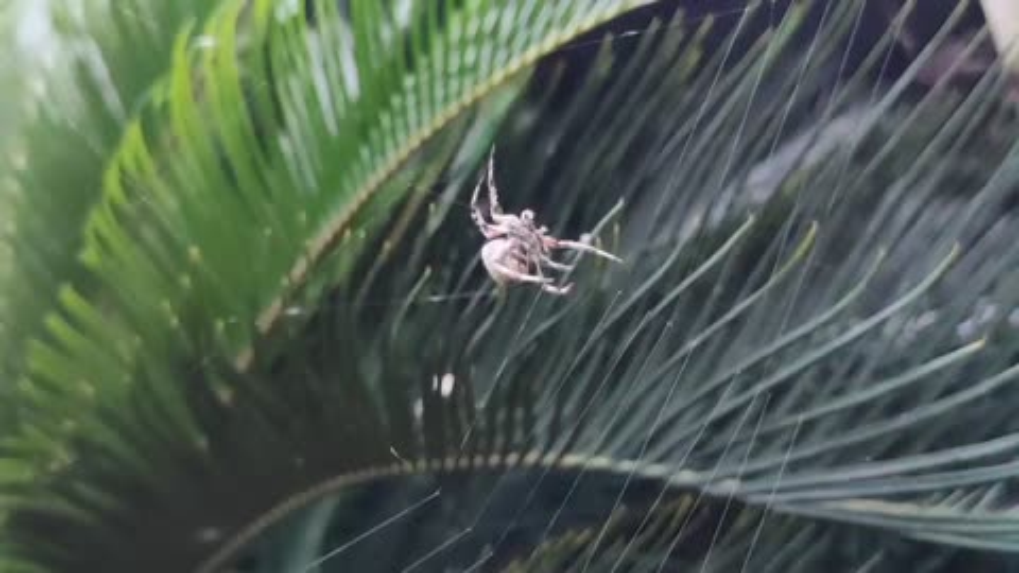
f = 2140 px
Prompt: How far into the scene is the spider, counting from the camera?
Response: ~34.6 centimetres

